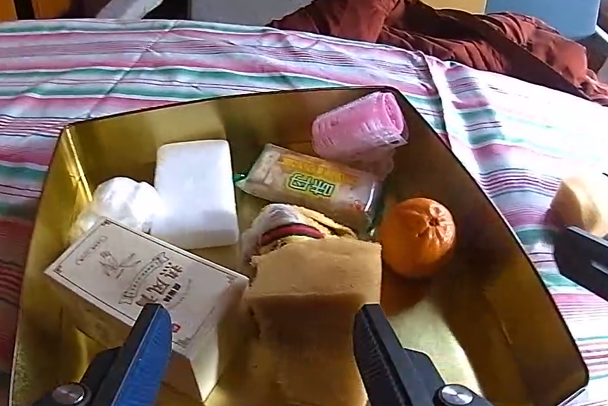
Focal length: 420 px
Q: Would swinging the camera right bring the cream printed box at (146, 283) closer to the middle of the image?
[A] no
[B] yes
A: [A]
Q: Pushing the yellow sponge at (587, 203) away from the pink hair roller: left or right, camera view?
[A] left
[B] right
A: [B]
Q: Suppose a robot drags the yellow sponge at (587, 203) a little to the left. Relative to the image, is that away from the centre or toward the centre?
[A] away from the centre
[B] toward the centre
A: [B]
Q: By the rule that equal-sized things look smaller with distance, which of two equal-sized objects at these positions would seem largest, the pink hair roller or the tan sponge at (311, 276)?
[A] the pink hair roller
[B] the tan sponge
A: [B]
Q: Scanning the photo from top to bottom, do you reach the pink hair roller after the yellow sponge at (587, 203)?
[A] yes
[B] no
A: [B]
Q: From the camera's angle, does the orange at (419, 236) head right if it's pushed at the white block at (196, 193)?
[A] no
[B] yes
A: [A]
